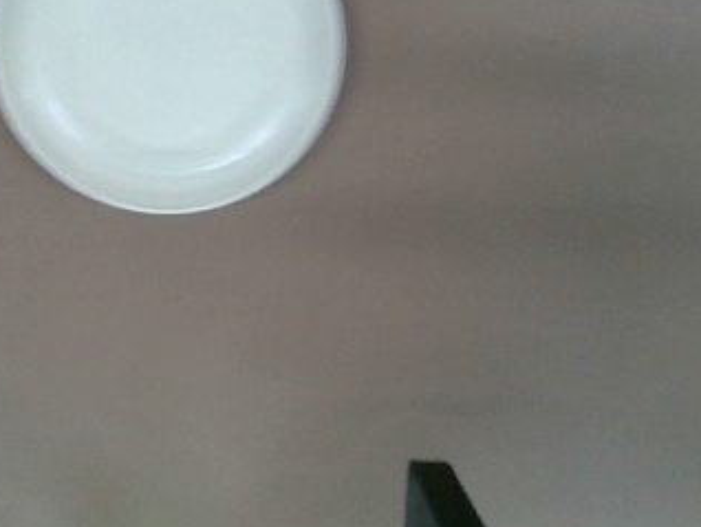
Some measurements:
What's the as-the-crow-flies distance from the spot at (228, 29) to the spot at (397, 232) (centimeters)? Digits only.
17.1
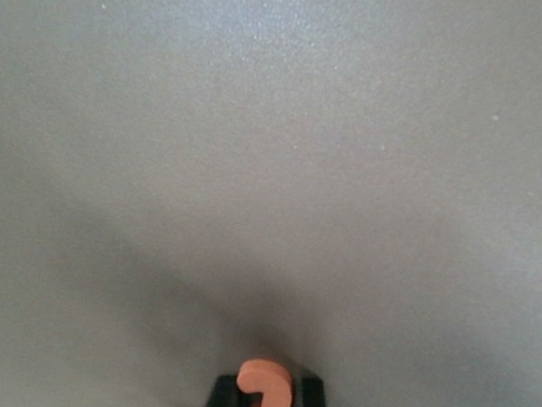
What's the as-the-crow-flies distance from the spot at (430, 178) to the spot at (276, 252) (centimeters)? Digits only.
5.2
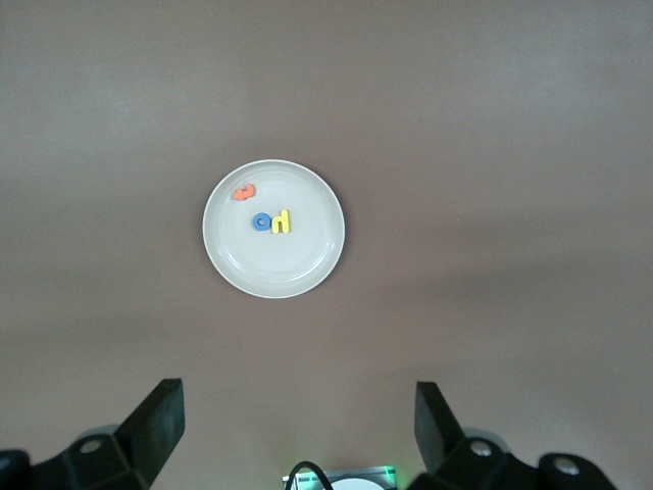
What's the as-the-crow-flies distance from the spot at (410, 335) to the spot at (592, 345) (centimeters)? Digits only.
30.0
